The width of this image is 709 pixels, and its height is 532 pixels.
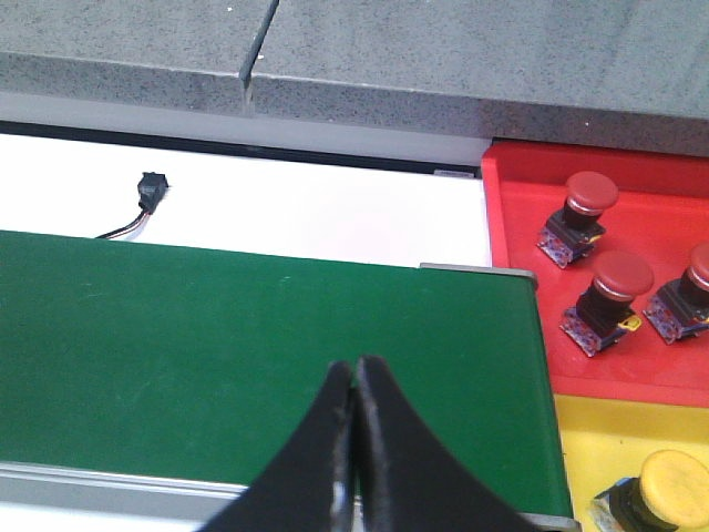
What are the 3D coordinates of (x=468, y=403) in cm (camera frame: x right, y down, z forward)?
(6.5, 8.3, 30.3)

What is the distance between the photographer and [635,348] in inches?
15.99

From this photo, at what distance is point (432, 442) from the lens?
0.268ft

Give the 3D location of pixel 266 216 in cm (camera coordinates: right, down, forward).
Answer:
(-7.5, -3.2, 48.3)

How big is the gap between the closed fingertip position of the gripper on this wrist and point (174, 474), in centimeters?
19.8

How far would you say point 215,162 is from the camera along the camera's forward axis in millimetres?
526

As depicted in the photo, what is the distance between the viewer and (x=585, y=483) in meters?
0.34

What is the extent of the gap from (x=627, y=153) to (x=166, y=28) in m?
0.43

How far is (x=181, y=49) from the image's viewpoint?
1.560 ft

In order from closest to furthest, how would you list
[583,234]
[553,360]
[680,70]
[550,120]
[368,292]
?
[368,292]
[553,360]
[583,234]
[550,120]
[680,70]

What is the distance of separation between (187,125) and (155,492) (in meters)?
0.34

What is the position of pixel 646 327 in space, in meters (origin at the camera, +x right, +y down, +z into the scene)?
(0.224, 0.056, 0.418)

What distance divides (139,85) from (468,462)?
397mm

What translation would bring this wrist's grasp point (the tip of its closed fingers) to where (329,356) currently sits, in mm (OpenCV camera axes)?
(-15, 28, 201)

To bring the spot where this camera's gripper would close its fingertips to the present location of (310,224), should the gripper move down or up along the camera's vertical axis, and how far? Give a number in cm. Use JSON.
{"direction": "up", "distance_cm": 5.7}

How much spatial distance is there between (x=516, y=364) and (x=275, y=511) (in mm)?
279

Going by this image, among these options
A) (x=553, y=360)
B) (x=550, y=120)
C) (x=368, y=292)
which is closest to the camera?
(x=368, y=292)

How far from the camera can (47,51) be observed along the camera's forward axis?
0.46m

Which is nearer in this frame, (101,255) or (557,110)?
(101,255)

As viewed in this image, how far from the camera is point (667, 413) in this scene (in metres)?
0.35

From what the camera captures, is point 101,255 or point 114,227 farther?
point 114,227

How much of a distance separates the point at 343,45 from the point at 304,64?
0.05 m

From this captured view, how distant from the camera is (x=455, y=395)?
306mm

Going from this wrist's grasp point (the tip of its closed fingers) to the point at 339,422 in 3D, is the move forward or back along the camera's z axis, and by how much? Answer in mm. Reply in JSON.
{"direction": "back", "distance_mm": 29}

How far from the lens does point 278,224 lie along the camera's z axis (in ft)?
1.57

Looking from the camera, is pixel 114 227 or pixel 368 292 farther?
pixel 114 227

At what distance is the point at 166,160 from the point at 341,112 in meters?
0.18
